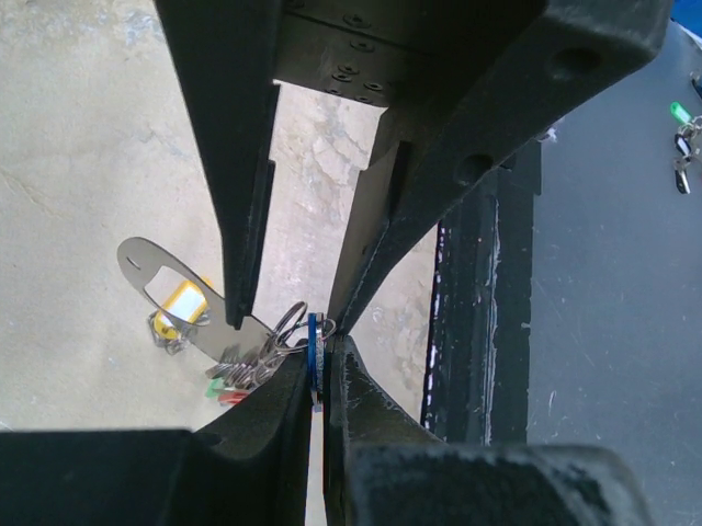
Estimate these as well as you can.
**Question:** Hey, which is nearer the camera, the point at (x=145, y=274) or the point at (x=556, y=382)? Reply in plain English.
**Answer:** The point at (x=145, y=274) is the nearer one.

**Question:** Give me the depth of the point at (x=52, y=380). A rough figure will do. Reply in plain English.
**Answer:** I'd say 28 centimetres.

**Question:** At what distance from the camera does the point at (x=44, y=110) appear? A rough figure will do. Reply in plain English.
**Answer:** It's roughly 31 centimetres from the lens.

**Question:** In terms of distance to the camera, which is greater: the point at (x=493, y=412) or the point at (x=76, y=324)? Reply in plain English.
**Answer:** The point at (x=493, y=412).

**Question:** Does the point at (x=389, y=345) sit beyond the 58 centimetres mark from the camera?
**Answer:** no

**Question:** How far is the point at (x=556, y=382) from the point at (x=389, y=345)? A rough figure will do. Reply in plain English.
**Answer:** Close to 19 centimetres.

